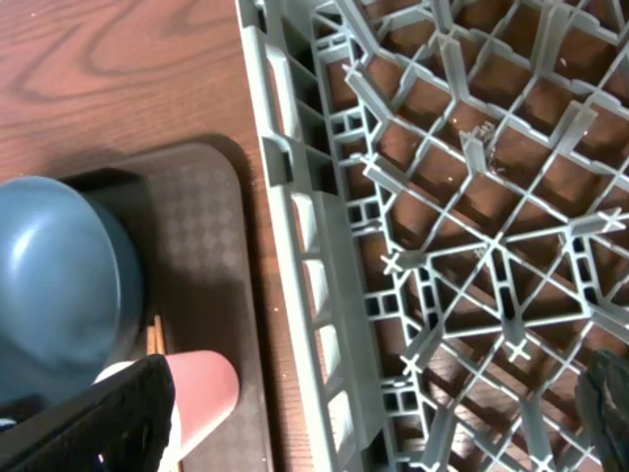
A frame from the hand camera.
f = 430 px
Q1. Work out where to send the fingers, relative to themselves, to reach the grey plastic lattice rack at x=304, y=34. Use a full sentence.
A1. The TCP reaches the grey plastic lattice rack after a tool-frame translation of 0.049 m to the left, 0.075 m up and 0.271 m forward.

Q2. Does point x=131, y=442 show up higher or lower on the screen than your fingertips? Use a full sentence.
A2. In the camera image, point x=131, y=442 appears lower than the fingertips.

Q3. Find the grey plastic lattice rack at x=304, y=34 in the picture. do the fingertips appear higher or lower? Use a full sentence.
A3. In the picture, the fingertips appear lower than the grey plastic lattice rack at x=304, y=34.

